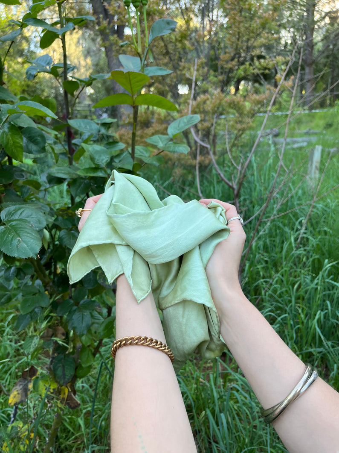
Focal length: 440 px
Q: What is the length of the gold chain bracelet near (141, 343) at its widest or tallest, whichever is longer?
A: 58 mm.
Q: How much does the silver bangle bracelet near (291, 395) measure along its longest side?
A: 75 mm.
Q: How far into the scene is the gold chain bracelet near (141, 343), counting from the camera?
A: 450 mm.
